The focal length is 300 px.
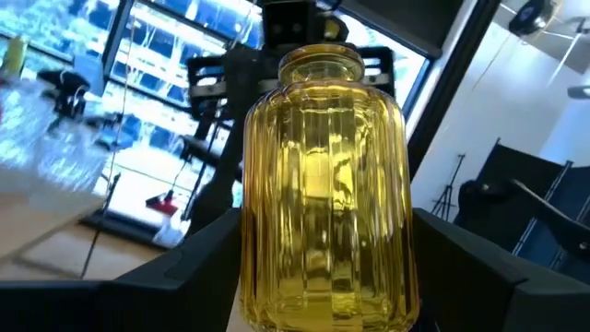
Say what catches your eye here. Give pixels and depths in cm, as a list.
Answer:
- yellow ribbed vase [324,184]: 8.9 cm

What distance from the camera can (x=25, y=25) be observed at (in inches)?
91.06

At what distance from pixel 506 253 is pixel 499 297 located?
1.4cm

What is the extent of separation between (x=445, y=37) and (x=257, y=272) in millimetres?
4164

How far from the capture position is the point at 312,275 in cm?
8.4

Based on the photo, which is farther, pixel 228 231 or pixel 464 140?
pixel 464 140

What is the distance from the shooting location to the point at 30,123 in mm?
345

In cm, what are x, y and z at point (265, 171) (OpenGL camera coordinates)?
(-1.0, -0.1, -9.4)

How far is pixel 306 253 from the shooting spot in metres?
0.085

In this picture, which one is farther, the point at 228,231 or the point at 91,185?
the point at 91,185

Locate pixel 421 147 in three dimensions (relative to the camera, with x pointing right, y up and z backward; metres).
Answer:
(0.270, 0.048, -0.648)

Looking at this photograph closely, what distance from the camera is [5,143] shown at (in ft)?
1.093

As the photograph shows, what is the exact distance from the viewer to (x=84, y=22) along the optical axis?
8.077 ft

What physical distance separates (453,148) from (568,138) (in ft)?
4.260

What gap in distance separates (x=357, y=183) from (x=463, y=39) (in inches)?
26.85

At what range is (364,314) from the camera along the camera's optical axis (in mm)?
83

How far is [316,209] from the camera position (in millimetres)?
87

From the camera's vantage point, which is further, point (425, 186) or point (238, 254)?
point (425, 186)
